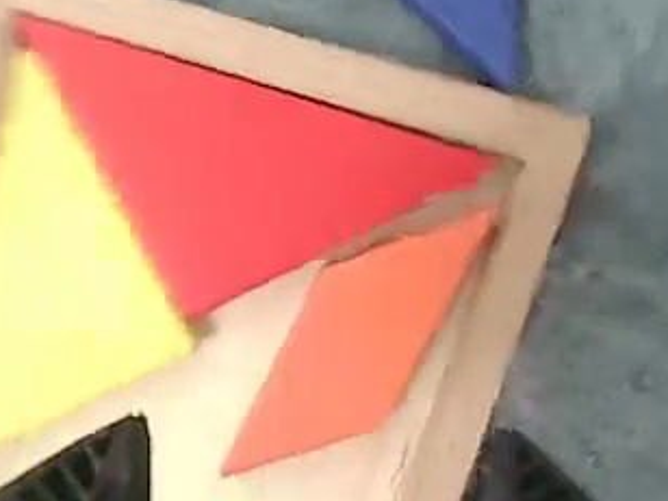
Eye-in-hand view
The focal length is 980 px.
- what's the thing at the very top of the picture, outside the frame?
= a blue puzzle piece
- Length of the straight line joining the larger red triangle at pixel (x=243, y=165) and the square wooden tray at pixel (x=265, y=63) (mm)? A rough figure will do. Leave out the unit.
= 20
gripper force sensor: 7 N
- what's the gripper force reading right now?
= the gripper force sensor reads 7 N.
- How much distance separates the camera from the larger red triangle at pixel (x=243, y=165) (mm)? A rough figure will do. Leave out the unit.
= 191
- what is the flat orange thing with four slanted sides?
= it's a parallelogram-shaped puzzle piece.
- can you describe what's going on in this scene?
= a wooden puzzle tray with some flat, colorful shapes in it sits on a grayish surface, and another piece lies outside it. dark gripper fingers poke in at the bottom of the view.
